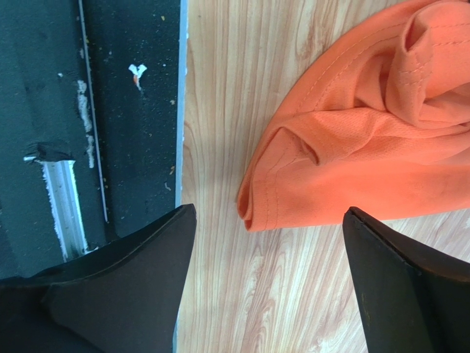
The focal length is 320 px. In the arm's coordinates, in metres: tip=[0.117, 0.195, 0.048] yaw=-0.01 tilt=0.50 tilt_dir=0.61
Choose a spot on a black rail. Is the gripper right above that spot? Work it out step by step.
Black rail: at (34, 111)
Going straight down, the gripper lands at: (241, 171)
Error right in the image ≈ -0.083 m
Error up in the image ≈ 0.052 m
Image right, in the arm's axes = (cos(yaw), sin(yaw)) = (cos(-0.01), sin(-0.01)) = (1.000, -0.010)
Image up, in the arm's axes = (-sin(yaw), cos(yaw)) = (0.010, 1.000)
Move = error right × image right + error up × image up = -0.083 × (1.000, -0.010) + 0.052 × (0.010, 1.000) = (-0.082, 0.053) m
New position = tip + move = (0.117, 0.195) + (-0.082, 0.053) = (0.035, 0.248) m
Length of the move = √((-0.082)² + 0.053²) = 0.098 m
Lined up (within 0.02 m)? 0.098 ≥ 0.02, so no
